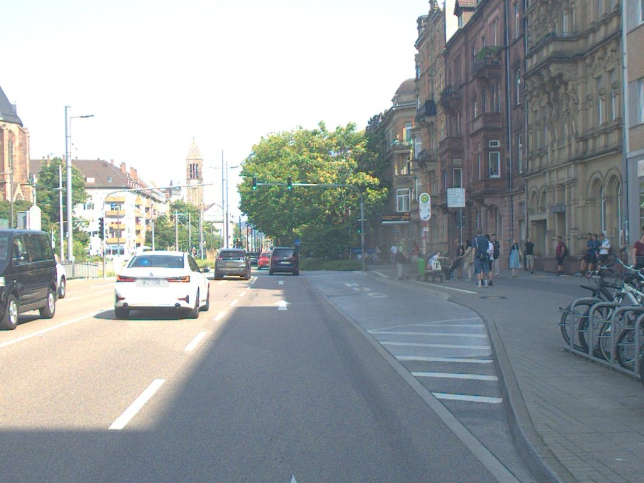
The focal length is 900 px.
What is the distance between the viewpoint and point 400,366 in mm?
11680

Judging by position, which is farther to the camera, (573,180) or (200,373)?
(573,180)

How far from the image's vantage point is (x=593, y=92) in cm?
3840

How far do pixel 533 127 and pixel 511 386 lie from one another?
40.0 meters

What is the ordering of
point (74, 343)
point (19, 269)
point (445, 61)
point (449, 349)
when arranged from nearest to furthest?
point (449, 349)
point (74, 343)
point (19, 269)
point (445, 61)

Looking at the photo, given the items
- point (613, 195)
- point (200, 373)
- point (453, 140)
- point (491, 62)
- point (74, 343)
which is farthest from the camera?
point (453, 140)

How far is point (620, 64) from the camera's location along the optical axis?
3511cm

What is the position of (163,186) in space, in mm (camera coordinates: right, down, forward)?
(-10163, -3365, 57571)

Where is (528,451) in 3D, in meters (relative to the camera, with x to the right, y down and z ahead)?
(1.56, 1.50, 6.78)

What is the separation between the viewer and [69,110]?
4761 cm

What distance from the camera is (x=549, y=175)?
4324cm

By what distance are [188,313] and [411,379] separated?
9.36 m

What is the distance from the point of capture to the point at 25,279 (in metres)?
18.0

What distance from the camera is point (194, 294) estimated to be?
1896 cm

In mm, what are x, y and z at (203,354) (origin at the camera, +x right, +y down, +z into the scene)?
(-1716, 1558, 12945)

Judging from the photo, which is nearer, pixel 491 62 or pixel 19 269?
pixel 19 269

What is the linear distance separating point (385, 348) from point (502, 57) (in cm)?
4094

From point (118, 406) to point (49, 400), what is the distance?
74 centimetres

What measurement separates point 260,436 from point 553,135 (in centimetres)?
3812

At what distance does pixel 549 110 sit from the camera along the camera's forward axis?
43.2m

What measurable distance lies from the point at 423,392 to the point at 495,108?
46.2 metres

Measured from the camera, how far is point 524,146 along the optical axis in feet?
159

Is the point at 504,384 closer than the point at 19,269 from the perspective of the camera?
Yes
